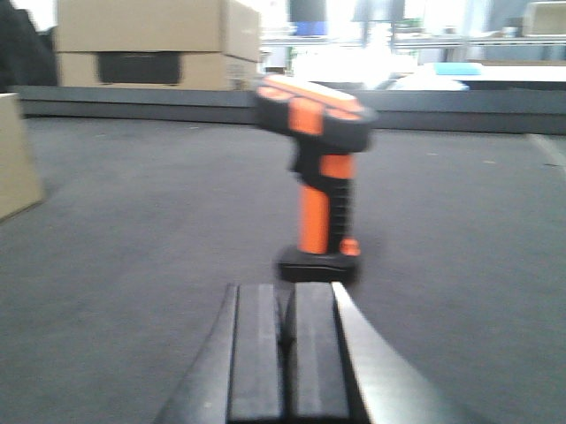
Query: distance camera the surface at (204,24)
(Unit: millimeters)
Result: It's about 1058 mm away.
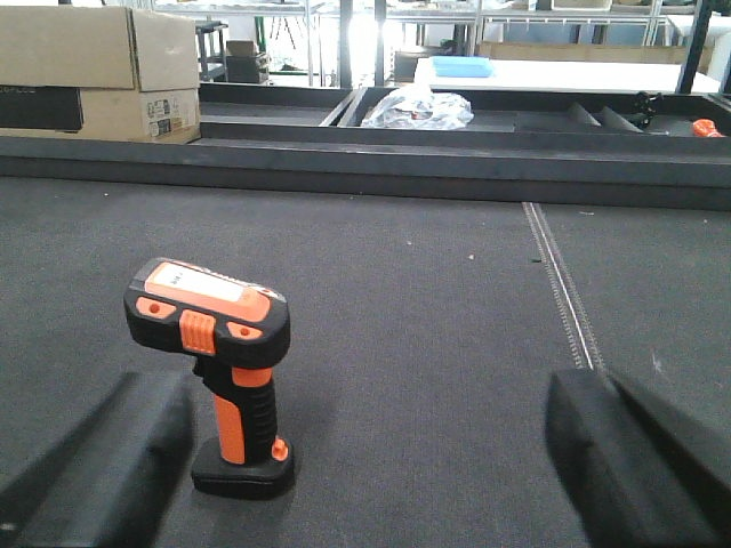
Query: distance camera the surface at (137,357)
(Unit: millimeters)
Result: It's about 598 mm away.
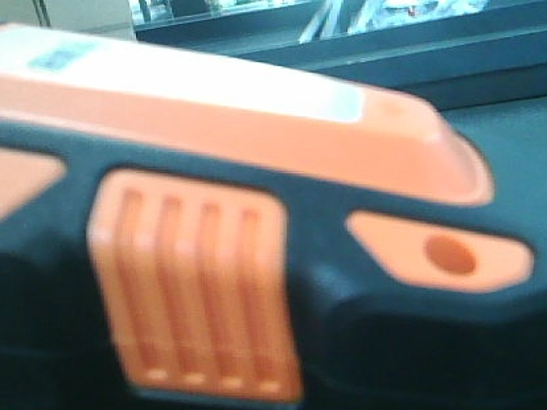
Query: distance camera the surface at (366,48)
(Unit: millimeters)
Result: It's about 1036 mm away.
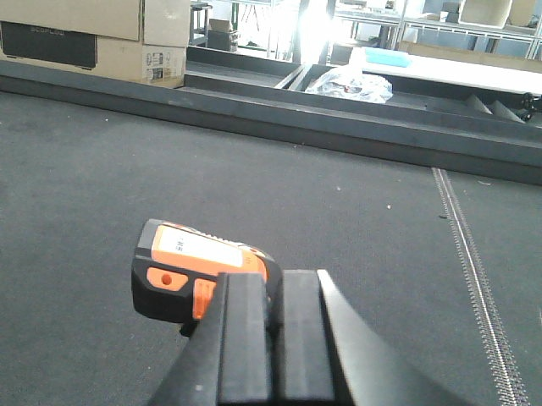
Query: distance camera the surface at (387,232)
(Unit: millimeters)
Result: It's about 653 mm away.
